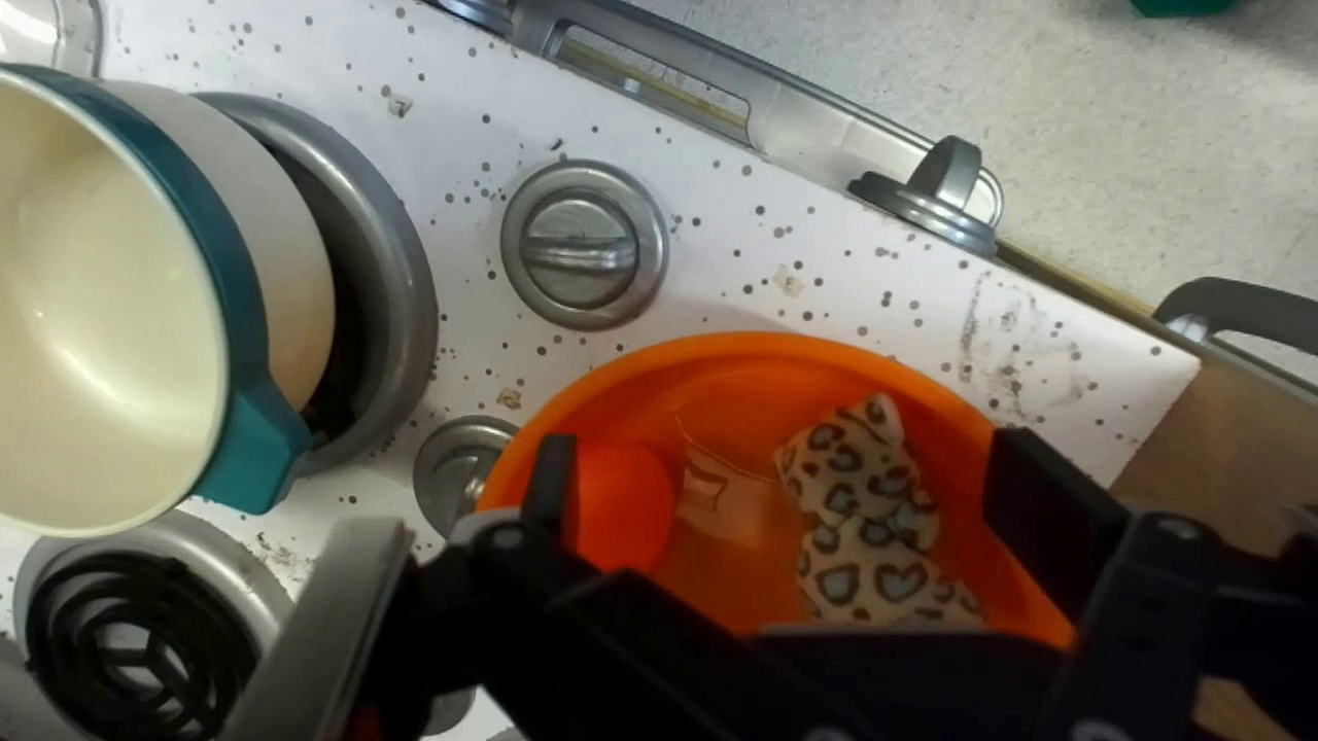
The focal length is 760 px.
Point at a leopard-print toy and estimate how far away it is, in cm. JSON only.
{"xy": [865, 515], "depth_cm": 19.5}
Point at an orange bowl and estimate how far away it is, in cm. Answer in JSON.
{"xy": [721, 386], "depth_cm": 22.3}
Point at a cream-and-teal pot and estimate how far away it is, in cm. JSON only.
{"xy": [112, 289], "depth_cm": 24.9}
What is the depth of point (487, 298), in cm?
25.4
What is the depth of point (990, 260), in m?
0.23
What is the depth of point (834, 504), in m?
0.20
